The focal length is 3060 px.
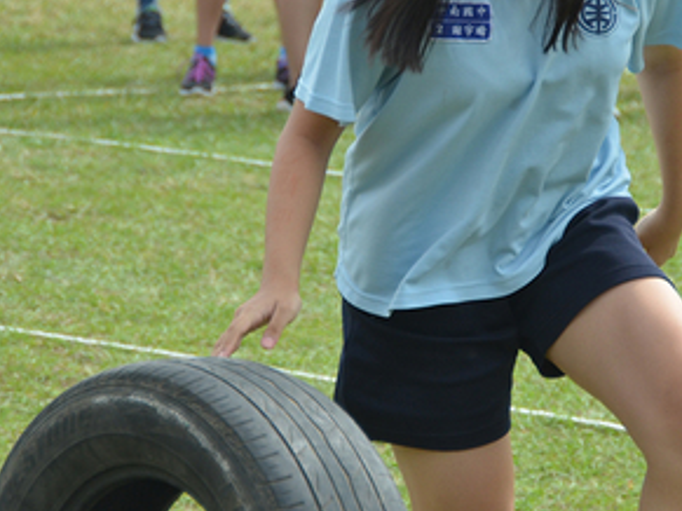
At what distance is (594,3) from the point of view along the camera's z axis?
500cm

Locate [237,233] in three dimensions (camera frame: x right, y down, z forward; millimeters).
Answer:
(-348, -75, 10353)

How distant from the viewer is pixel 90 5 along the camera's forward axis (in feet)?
58.9

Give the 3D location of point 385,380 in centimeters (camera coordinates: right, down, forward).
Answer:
(7, 21, 504)

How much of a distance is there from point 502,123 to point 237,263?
194 inches

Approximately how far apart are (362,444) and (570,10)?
861mm

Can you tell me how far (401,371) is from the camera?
197 inches

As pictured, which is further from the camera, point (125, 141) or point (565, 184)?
point (125, 141)

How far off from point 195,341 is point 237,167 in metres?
3.39

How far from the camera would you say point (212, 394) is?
14.5 feet

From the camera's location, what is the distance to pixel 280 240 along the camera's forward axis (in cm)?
468

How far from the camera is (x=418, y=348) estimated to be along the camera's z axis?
4.97 m

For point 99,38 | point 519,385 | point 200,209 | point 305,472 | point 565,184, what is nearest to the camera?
point 305,472

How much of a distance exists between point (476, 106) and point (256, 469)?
0.89m

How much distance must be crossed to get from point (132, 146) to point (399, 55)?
763 cm

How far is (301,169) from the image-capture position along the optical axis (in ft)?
15.7

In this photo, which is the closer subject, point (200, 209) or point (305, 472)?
point (305, 472)

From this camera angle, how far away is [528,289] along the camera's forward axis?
499 centimetres

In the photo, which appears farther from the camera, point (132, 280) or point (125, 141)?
point (125, 141)

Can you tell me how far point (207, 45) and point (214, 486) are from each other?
9.93 m

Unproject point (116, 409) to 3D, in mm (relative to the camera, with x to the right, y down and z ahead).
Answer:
(-333, 227, 4555)

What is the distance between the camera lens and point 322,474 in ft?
14.0

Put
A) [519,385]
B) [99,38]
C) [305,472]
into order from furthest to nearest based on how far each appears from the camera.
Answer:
[99,38]
[519,385]
[305,472]
